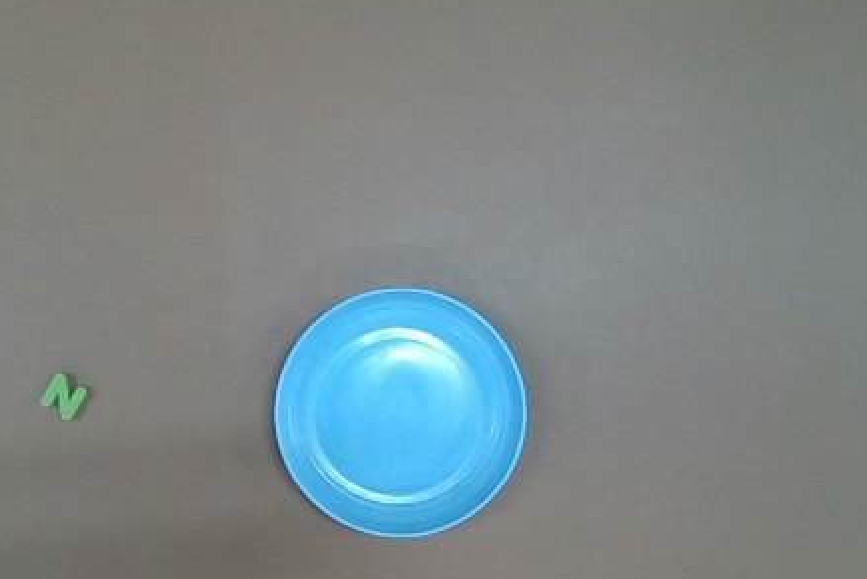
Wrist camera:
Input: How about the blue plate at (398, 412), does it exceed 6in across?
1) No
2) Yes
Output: 2
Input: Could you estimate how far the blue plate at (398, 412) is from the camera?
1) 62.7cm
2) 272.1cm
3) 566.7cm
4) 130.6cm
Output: 1
